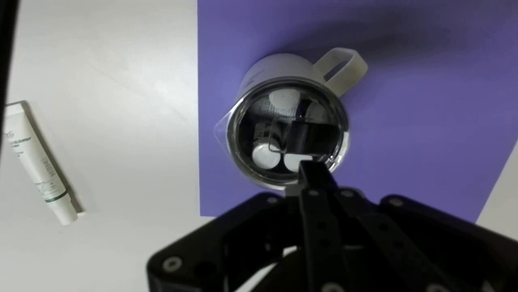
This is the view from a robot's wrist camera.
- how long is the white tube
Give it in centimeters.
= 14.2
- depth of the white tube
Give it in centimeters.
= 30.4
